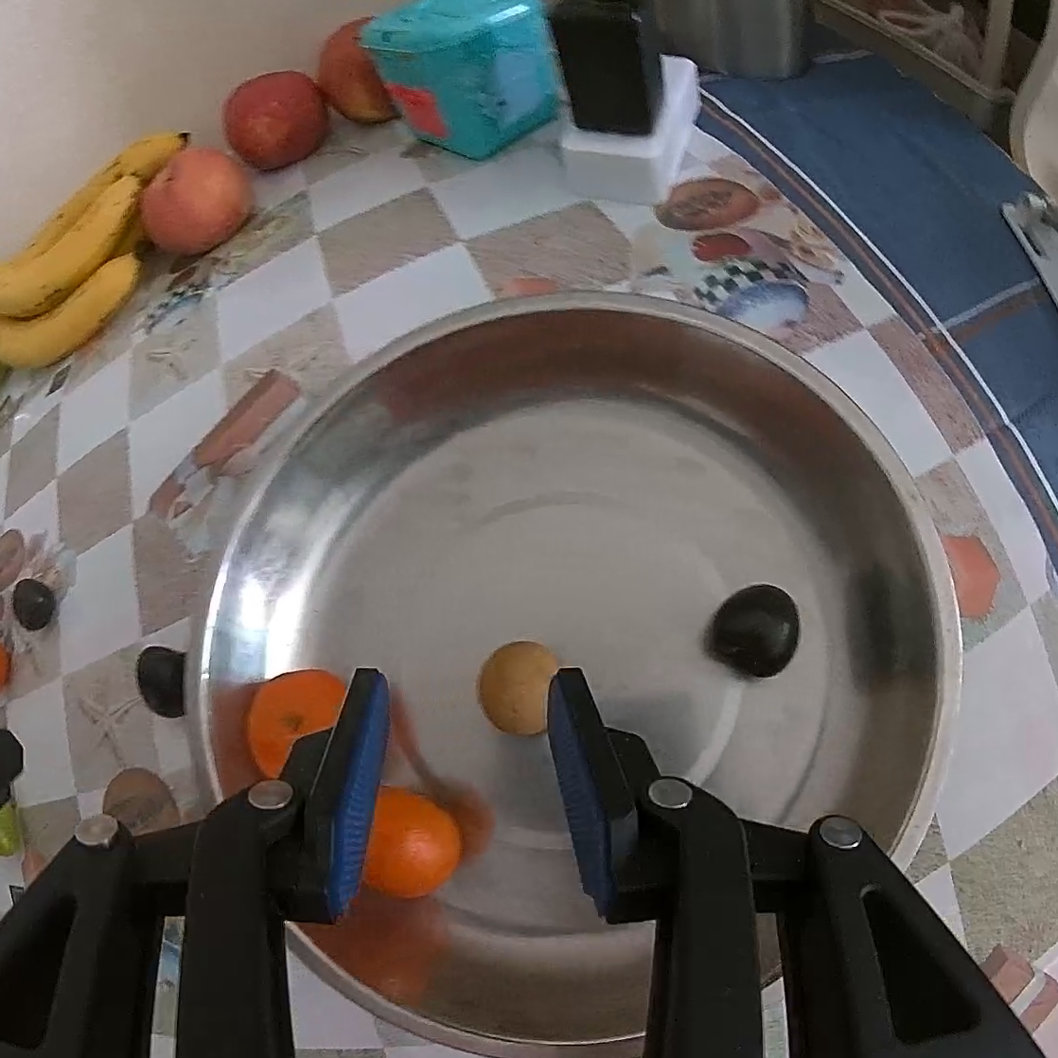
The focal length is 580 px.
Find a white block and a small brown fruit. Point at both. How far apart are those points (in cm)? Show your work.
White block: pixel (624, 165), depth: about 21.5 cm
Small brown fruit: pixel (517, 687), depth: about 15.8 cm
Difference in the image plane: about 21.7 cm
Depth difference = 21.5 - 15.8 = 5.7 cm
Distance = sqrt(difference in the image plane^2 + depth difference^2) = sqrt(21.7^2 + 5.7^2) = 22.4 cm
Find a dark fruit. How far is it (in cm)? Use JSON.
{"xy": [754, 630], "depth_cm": 14.5}
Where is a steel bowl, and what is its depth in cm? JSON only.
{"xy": [929, 643], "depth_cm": 11.7}
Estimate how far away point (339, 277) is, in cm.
26.4
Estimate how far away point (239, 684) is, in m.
0.185
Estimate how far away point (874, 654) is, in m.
0.137
